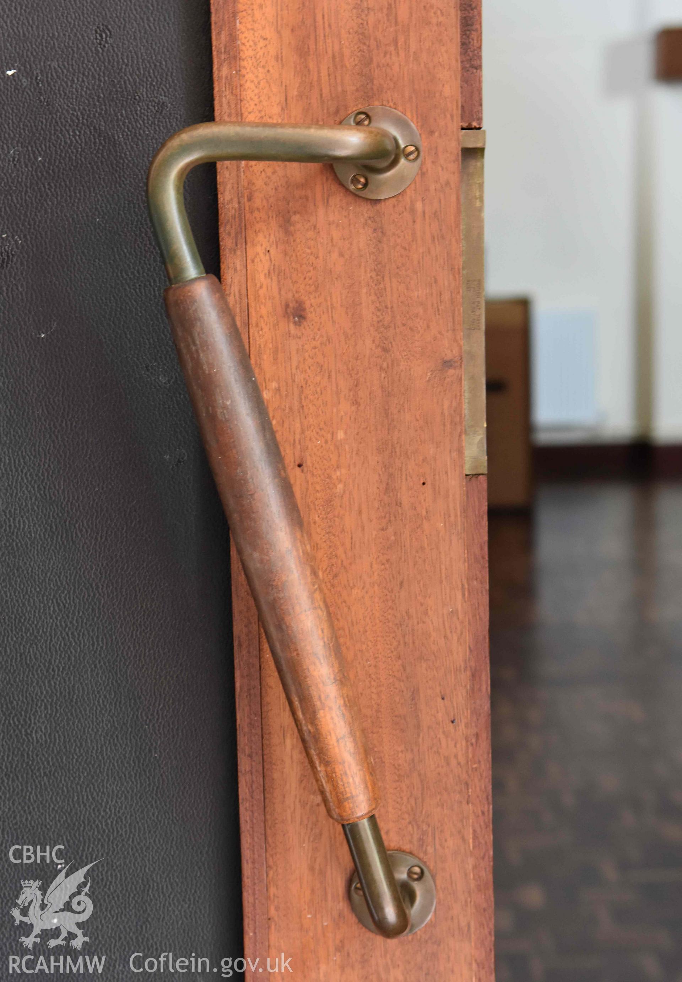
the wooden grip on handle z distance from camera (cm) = 80.1
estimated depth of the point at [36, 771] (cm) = 94.9
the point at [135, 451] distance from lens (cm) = 93.8
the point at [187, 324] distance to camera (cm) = 79.2
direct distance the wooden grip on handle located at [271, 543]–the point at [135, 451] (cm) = 17.1
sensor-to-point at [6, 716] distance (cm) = 94.7
